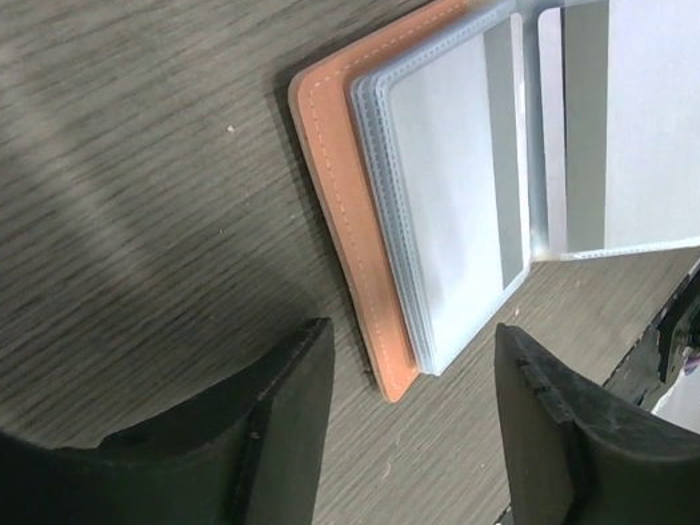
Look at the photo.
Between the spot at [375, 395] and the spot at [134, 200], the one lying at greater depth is the spot at [375, 395].
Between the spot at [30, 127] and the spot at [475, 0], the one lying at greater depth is the spot at [475, 0].
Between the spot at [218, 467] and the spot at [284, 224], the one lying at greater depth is the spot at [284, 224].
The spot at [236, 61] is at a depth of 11.3 cm.
